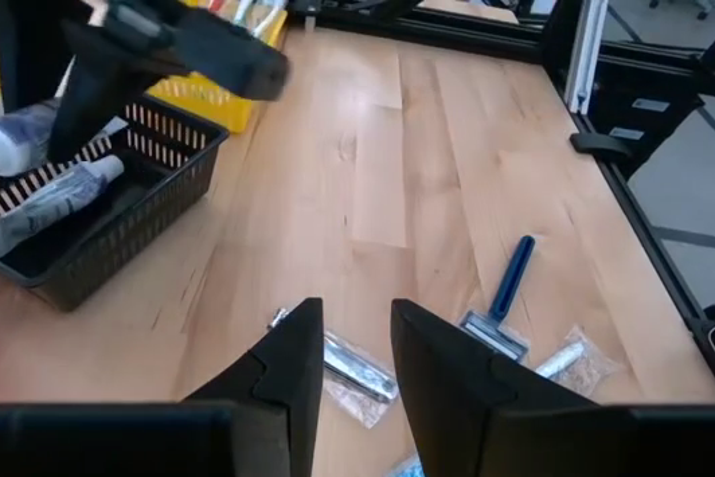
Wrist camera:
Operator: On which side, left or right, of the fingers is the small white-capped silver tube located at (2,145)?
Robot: Going by the photo, left.
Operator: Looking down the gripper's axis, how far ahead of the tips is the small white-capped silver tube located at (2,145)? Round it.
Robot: Still 8 cm.
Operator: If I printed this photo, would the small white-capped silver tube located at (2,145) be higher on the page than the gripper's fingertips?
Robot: Yes.
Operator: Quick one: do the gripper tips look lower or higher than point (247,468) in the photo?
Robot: The gripper tips are higher in the photo.
